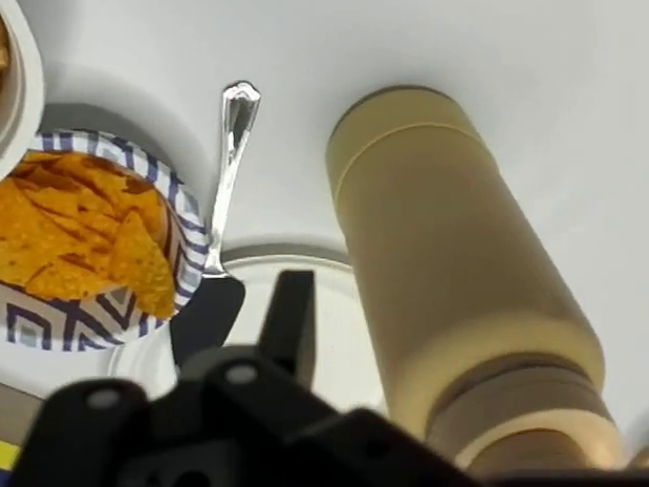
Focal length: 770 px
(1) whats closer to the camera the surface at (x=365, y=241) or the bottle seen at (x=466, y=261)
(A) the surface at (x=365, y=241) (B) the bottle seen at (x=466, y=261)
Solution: B
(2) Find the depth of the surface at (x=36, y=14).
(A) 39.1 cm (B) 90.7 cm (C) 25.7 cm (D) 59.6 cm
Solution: A
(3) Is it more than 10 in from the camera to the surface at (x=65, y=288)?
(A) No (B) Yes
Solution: B
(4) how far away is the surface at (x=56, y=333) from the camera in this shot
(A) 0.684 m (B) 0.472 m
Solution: B
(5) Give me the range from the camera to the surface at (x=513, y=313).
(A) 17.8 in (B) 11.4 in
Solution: B
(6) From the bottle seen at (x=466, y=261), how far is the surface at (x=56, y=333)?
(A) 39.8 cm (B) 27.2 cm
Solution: B
